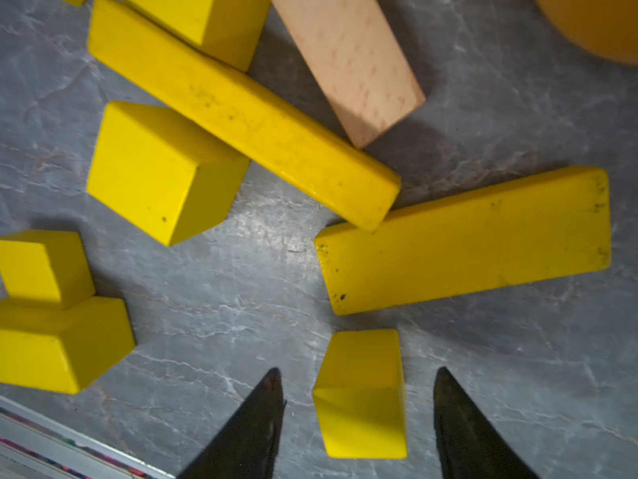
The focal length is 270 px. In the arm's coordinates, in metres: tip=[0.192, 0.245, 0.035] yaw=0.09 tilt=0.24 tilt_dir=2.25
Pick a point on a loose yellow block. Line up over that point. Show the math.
Loose yellow block: pixel (360, 398)
Going straight down, the gripper lands at: (356, 386)
Error right in the picture ≈ 0.002 m
Error up in the picture ≈ 0.000 m
Picture right, in the arm's axes = (cos(yaw), sin(yaw)) = (cos(0.09), sin(0.09)) = (0.996, 0.090)
Picture up, in the arm's axes = (-sin(yaw), cos(yaw)) = (-0.090, 0.996)
Move = error right × picture right + error up × picture up = 0.002 × (0.996, 0.090) + 0.000 × (-0.090, 0.996) = (0.002, 0.000) m
New position = tip + move = (0.192, 0.245) + (0.002, 0.000) = (0.194, 0.245) m
Length of the move = √(0.002² + 0.000²) = 0.002 m
Lined up to begin with (within 0.02 m)? 0.002 < 0.02, so yes
